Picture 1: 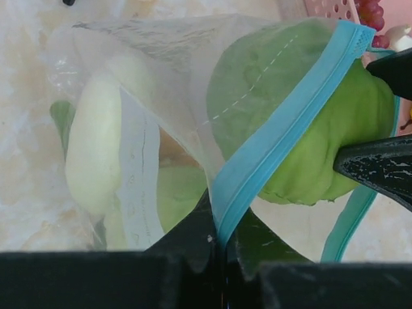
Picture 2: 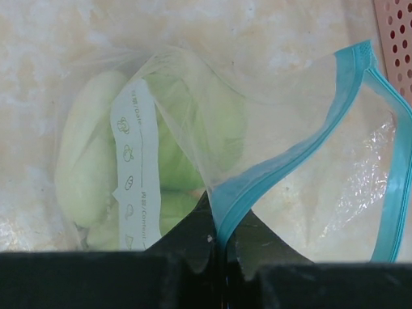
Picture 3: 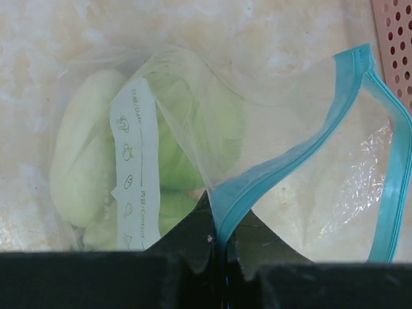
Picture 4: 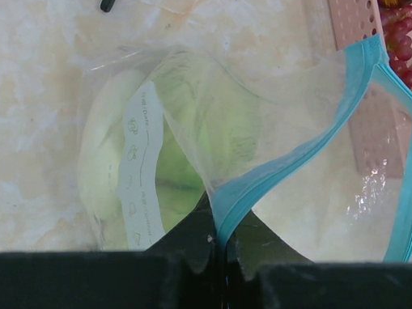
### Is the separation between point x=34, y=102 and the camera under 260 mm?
No

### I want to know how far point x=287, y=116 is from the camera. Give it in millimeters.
Roughly 381 mm

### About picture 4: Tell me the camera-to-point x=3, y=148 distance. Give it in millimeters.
Roughly 329 mm

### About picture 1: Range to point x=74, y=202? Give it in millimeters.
Roughly 333 mm

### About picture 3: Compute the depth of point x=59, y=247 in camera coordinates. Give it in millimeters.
Roughly 324 mm

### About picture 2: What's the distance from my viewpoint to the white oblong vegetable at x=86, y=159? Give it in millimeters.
Roughly 273 mm

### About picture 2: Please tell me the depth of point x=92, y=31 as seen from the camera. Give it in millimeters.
Roughly 332 mm

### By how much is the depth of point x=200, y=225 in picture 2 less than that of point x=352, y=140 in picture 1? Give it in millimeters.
53 mm

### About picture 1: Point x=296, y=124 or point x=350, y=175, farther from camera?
Point x=350, y=175

